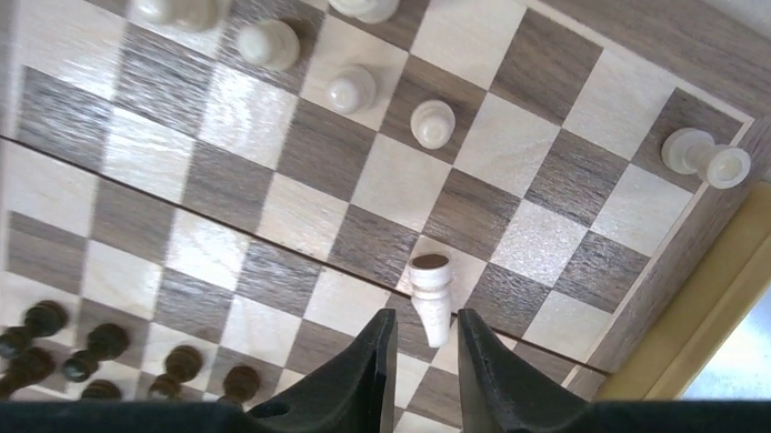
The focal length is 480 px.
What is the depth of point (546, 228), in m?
0.195
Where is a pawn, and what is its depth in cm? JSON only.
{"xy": [44, 316], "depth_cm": 20.3}
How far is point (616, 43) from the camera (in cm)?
16.7
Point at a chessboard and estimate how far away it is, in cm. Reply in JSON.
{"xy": [221, 211], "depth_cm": 19.1}
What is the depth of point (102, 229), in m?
0.194
